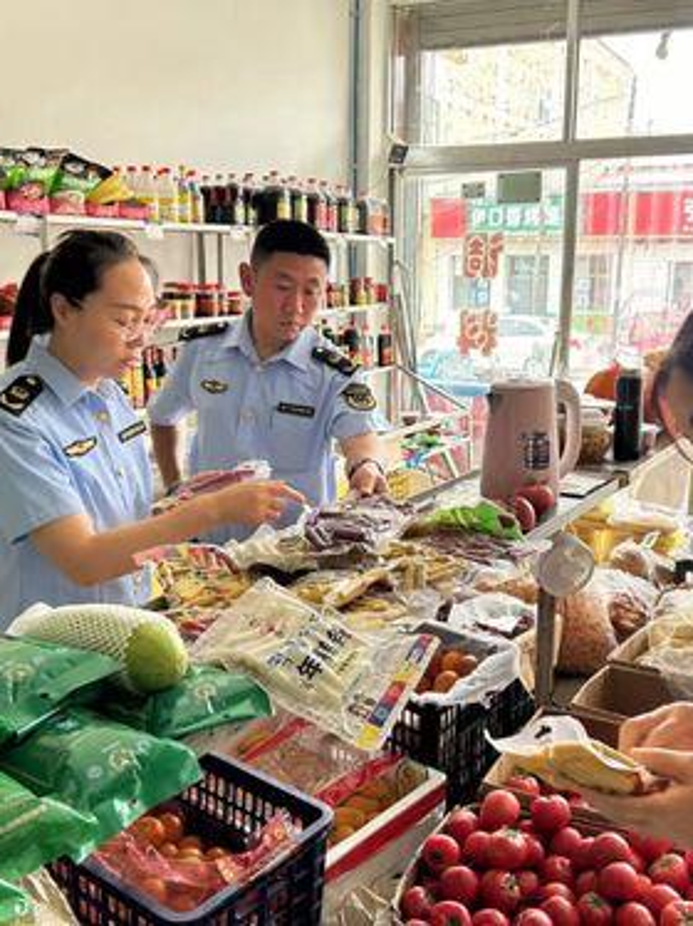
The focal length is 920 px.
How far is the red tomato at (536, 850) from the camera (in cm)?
139.6
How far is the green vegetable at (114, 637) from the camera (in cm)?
98.6
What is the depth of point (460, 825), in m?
1.388
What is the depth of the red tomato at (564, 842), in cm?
142.4
